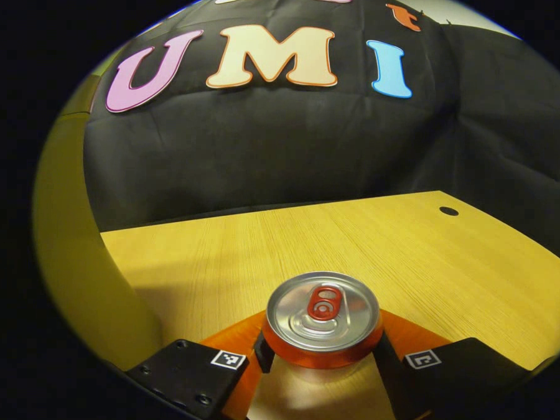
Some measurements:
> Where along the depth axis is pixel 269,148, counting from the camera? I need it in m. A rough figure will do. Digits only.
0.48
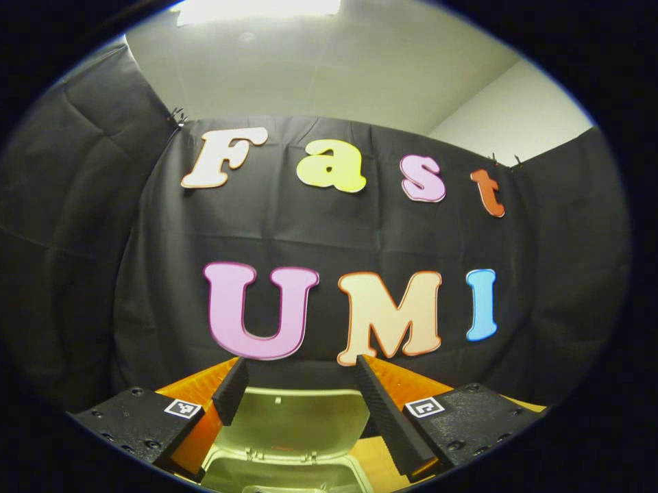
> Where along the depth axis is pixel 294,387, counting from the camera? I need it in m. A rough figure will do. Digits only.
0.47
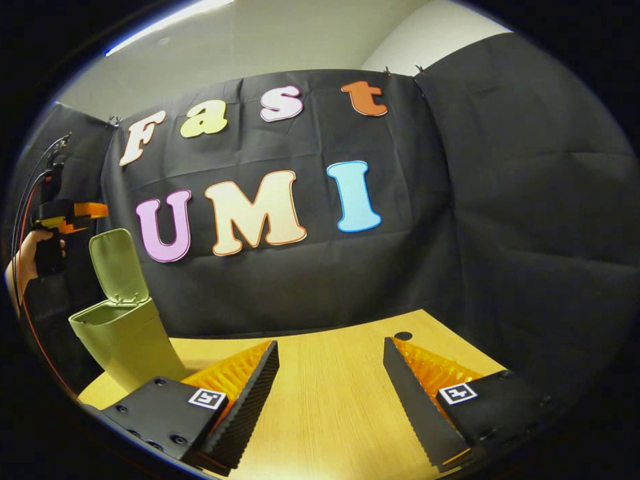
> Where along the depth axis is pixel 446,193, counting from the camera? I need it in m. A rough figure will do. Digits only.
0.88
